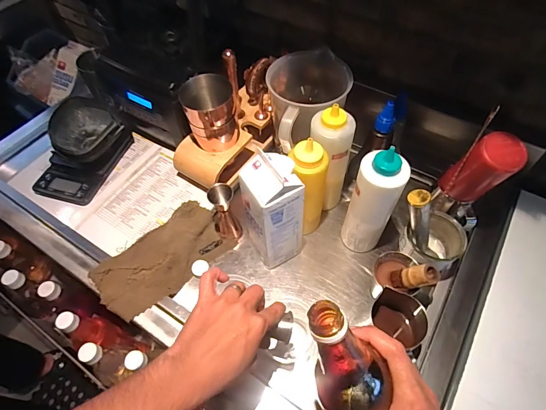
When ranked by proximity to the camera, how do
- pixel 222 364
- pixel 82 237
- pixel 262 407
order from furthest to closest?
pixel 82 237 > pixel 262 407 > pixel 222 364

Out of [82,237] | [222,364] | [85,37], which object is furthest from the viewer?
[85,37]

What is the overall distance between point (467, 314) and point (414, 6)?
1.703ft

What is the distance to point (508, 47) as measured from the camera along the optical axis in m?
0.566

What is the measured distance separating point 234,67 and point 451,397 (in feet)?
2.034

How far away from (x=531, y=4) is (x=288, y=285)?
570 mm

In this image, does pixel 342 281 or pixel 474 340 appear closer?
pixel 474 340

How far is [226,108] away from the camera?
0.593 m

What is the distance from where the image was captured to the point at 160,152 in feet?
2.523

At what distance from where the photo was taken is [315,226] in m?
0.666

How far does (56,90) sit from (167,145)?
61.9cm

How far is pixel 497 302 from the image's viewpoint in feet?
1.801

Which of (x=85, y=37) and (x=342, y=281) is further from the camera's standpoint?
(x=85, y=37)

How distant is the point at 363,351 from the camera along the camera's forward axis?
1.105 feet

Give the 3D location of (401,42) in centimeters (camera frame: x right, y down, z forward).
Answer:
(24.3, -30.6, 65.9)

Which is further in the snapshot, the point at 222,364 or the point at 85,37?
the point at 85,37

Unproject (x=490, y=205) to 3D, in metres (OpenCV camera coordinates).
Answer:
(0.398, 0.000, 0.639)

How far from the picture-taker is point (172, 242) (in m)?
0.627

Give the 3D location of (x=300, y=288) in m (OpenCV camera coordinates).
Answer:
(0.049, 0.148, 0.616)

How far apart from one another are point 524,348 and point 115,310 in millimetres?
622

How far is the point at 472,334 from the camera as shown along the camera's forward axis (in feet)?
1.725

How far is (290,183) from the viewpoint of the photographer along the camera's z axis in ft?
1.537

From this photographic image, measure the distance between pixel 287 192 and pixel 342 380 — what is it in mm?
236
